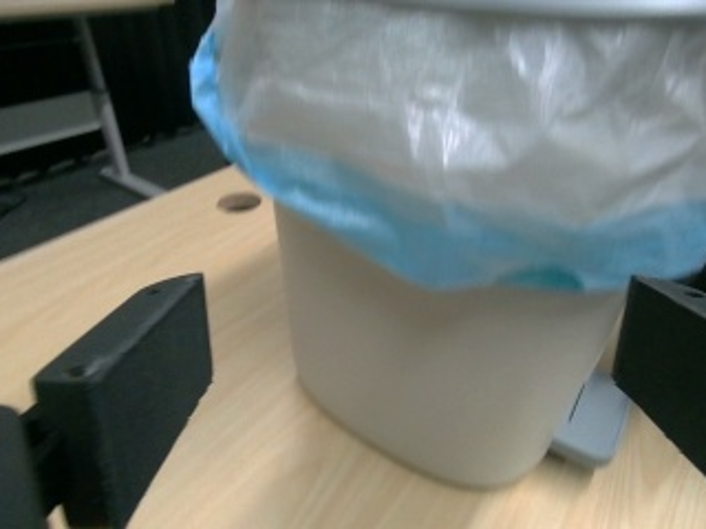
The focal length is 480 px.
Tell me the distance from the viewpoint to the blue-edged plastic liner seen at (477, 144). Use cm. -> approx. 14.3 centimeters
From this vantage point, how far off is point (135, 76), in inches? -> approx. 97.7 inches
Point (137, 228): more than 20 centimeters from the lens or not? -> yes
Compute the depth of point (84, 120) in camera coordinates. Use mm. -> approx. 2108 millimeters
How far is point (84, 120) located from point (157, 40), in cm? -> approx. 68.8 centimeters
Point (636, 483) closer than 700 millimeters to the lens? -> yes
